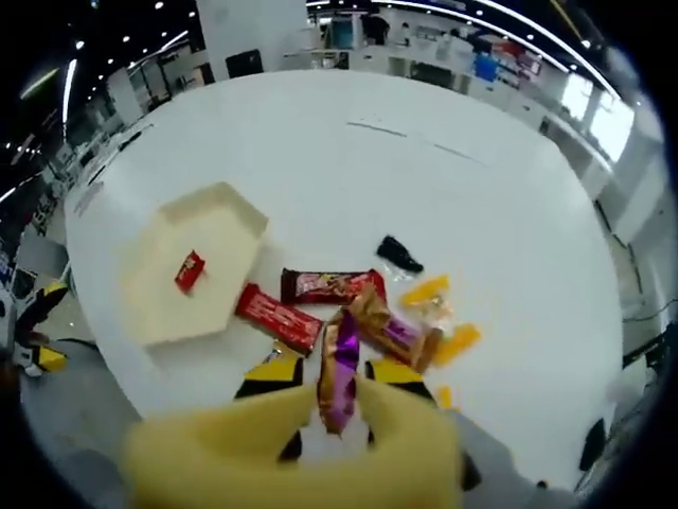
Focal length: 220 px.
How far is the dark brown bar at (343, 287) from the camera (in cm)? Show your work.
Physical size ≈ 9.5 cm
Edges: (281, 287), (385, 287)
Size in the image = 385 − 281 = 104 px
Depth = focal length × physical size ÷ size in the image = 220 × 9.5 ÷ 104 = 20.1 cm
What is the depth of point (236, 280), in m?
0.21
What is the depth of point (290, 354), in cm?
17.3
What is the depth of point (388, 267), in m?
0.22
